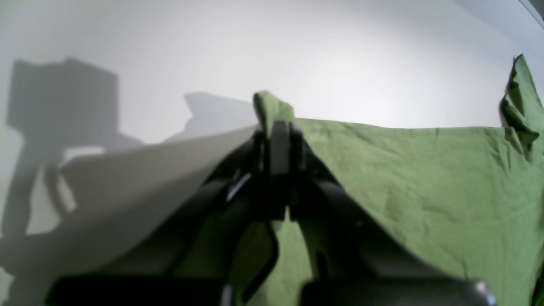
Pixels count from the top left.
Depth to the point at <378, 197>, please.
19.3 cm.

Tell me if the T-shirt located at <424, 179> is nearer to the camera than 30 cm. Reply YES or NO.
YES.

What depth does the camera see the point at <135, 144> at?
12.7 cm.

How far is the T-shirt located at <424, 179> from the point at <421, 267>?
20.1 cm.

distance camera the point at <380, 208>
19.2 cm.

